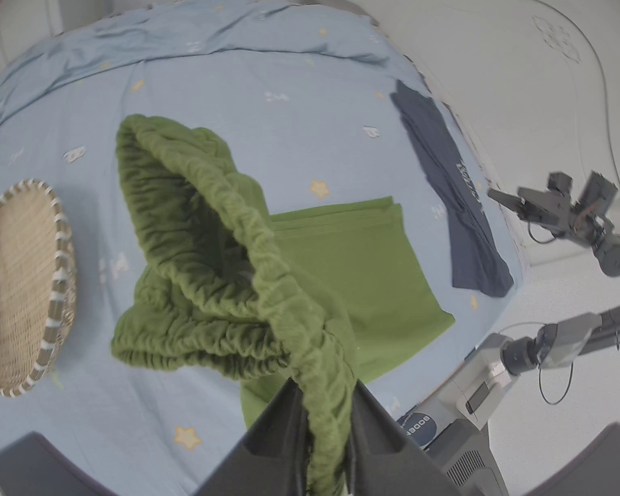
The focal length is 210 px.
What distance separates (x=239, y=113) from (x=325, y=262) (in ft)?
1.06

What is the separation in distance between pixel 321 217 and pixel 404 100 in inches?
21.36

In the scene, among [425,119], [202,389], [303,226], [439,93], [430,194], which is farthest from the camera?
[439,93]

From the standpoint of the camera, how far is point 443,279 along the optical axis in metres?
0.40

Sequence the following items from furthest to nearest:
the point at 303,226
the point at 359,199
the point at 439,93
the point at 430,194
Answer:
the point at 439,93 → the point at 430,194 → the point at 359,199 → the point at 303,226

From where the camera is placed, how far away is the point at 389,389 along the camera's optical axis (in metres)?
0.29

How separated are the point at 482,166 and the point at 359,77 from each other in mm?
557

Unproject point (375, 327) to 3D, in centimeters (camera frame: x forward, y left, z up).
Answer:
(29.5, -9.9, -12.0)

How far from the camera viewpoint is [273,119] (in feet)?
1.24

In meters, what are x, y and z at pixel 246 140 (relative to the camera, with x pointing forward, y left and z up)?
(0.345, 0.112, 0.189)

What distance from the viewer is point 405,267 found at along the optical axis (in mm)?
360

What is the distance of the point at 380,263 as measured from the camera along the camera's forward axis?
1.123ft

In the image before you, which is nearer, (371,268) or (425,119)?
(371,268)

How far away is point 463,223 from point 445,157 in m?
0.21

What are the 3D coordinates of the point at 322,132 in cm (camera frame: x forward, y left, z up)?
(40.8, -2.4, 24.0)

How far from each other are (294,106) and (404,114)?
1.113 ft

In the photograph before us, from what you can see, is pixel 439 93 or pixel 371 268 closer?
pixel 371 268

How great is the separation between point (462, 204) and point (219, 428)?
695mm

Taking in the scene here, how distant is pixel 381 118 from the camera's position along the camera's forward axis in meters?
0.49

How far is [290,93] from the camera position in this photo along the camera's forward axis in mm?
418

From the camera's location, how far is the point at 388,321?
30.9cm

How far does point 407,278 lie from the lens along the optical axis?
13.90 inches

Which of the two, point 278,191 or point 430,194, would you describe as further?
point 430,194
